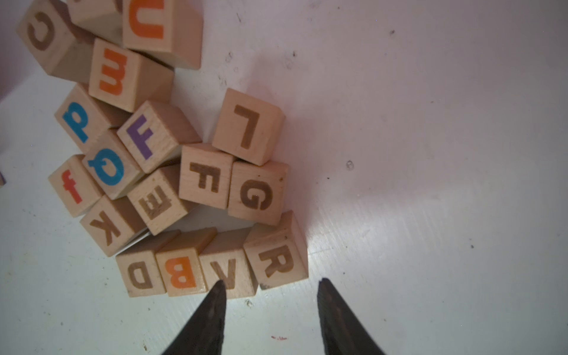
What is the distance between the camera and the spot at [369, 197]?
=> 131 millimeters
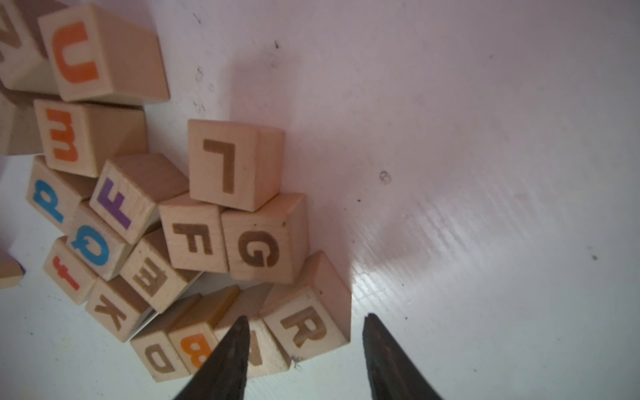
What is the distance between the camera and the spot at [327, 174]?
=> 110 millimeters
